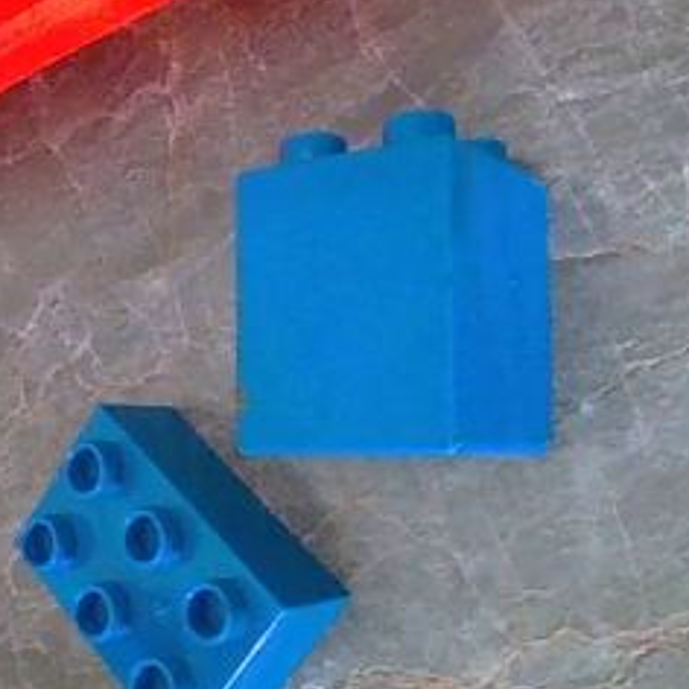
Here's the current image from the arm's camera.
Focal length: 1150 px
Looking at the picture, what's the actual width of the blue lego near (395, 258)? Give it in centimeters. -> Roughly 4 cm.
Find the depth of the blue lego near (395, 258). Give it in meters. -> The blue lego near (395, 258) sits about 0.14 m away.
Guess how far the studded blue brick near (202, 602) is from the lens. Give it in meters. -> Estimated at 0.17 m.
